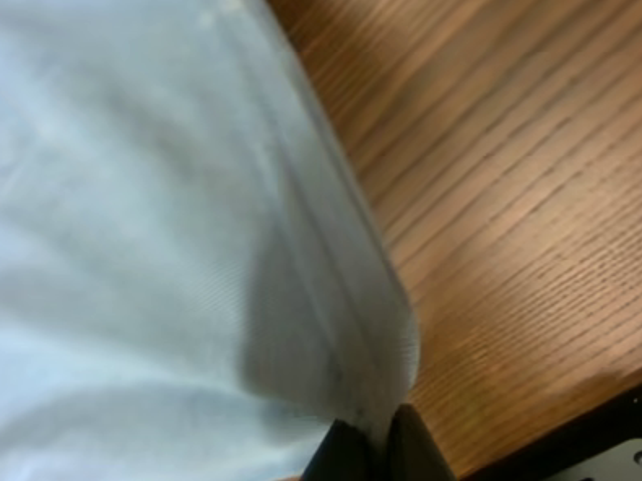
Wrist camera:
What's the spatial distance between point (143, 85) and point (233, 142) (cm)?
4 cm.
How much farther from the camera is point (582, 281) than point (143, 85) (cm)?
3 cm.
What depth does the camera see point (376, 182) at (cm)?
22 cm.
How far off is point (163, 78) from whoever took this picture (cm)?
19 cm.
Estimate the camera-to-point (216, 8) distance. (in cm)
18 cm.
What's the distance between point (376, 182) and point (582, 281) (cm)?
11 cm.
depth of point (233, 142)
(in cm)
20 cm.
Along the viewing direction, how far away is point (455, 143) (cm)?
20 cm.
